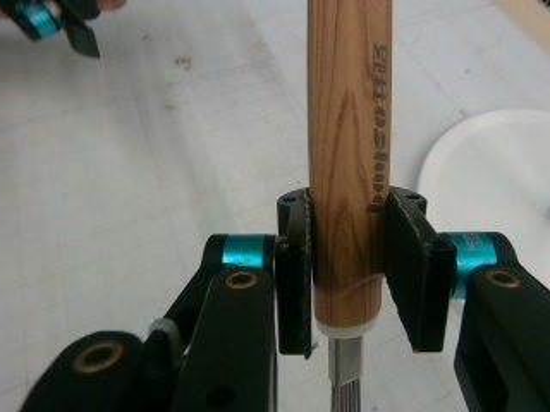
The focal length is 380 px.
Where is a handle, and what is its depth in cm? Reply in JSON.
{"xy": [346, 172], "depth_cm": 9.2}
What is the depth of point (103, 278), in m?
0.234
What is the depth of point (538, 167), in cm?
27.8
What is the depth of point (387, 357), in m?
0.216
